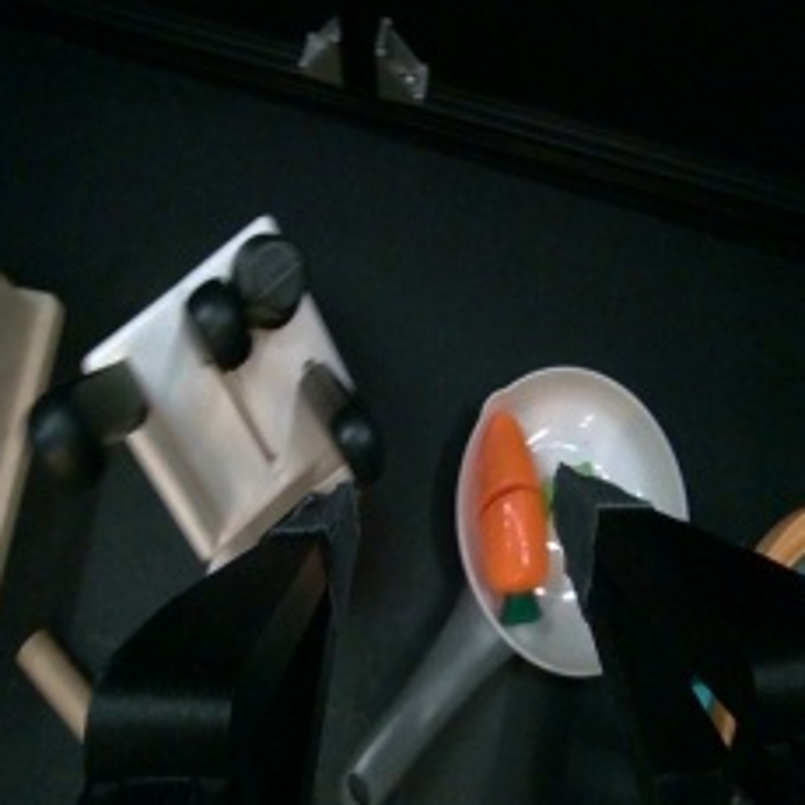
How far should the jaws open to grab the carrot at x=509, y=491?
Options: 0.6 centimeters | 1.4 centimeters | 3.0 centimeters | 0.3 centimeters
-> 3.0 centimeters
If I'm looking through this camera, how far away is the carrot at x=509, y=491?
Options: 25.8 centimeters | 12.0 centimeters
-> 25.8 centimeters
